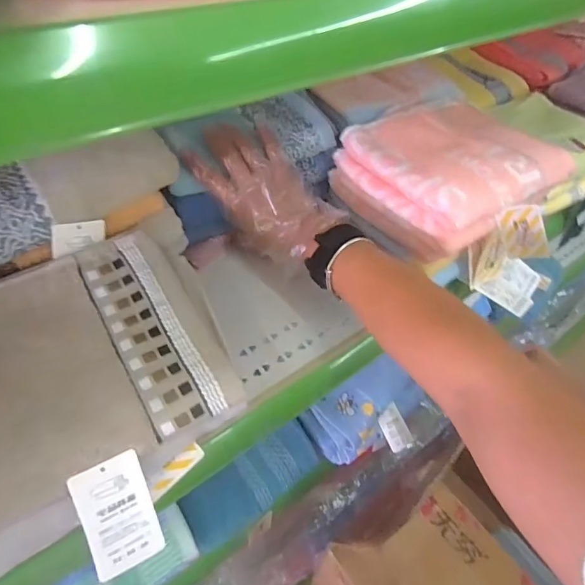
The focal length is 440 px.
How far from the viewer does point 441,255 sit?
412 millimetres

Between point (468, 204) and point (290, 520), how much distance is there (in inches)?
27.39

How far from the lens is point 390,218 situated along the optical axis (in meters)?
0.441

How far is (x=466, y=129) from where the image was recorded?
45.9 cm

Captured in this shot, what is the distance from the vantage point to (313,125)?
1.526ft

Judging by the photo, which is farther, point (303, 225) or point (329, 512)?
point (329, 512)

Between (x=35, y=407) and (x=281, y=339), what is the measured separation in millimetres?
212

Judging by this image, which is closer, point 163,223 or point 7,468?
point 7,468

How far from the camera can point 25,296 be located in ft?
1.102

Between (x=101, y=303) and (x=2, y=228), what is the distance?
0.296ft

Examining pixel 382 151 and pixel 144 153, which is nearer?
pixel 144 153

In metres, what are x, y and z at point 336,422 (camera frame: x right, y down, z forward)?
(0.065, 0.182, 0.654)

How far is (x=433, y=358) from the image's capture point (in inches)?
11.98

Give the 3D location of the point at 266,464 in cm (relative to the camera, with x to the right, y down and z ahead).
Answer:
(-3.3, 22.6, 62.2)

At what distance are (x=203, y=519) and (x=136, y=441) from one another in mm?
333

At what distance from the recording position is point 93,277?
0.356 m

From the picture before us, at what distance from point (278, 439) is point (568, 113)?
62.3 centimetres

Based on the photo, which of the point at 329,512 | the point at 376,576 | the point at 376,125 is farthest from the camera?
the point at 329,512

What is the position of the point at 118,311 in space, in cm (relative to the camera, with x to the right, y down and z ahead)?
(-13.3, 1.3, 34.8)

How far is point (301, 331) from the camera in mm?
447

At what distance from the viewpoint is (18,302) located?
33.3 cm

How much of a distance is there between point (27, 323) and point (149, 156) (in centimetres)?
16.1

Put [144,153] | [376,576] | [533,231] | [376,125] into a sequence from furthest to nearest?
1. [376,576]
2. [376,125]
3. [533,231]
4. [144,153]
